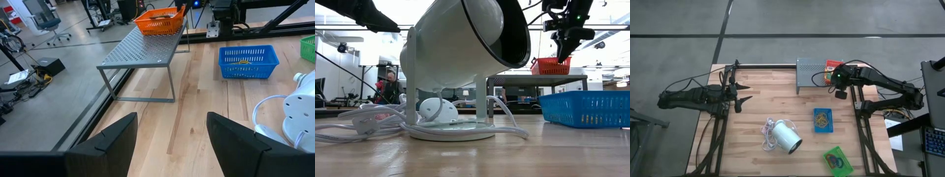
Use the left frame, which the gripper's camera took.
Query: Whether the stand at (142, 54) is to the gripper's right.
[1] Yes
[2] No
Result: 2
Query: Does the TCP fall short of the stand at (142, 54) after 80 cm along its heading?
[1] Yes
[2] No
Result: 2
